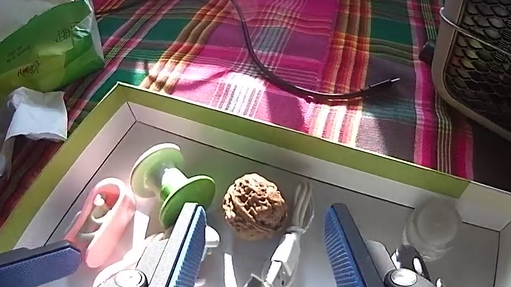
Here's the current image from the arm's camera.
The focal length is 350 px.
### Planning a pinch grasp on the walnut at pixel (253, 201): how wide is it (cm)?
2.9 centimeters.

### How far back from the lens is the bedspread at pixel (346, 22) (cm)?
28.5 centimeters.

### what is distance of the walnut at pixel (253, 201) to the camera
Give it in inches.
5.9 inches.

